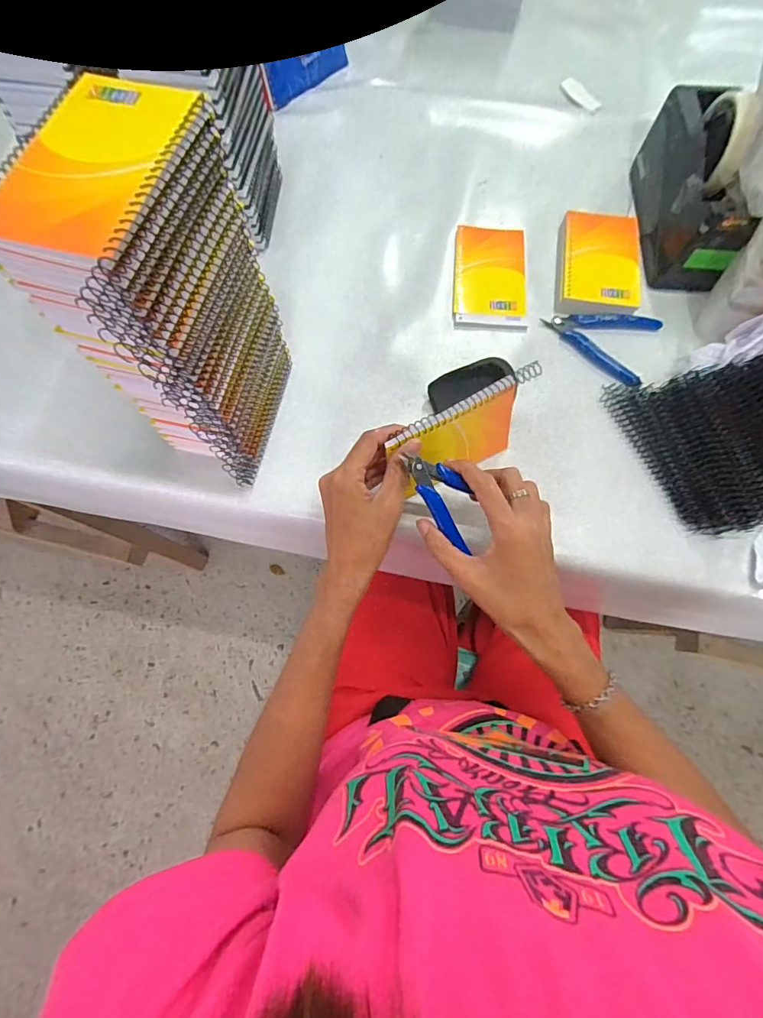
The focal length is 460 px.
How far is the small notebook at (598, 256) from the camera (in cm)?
52.4
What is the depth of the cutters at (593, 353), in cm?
50.4
